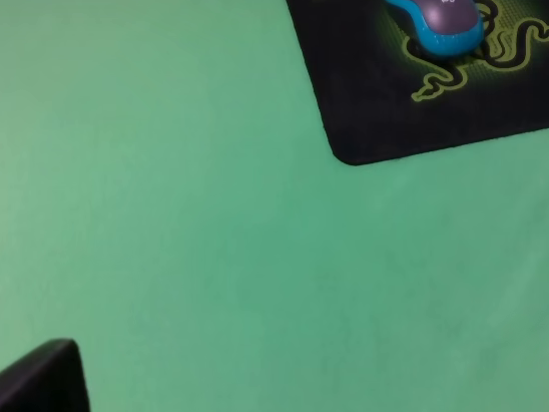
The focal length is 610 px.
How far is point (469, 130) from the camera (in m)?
0.47
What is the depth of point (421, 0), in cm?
48.5
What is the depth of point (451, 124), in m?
0.47
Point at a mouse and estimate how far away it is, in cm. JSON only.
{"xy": [436, 13], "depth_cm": 47.9}
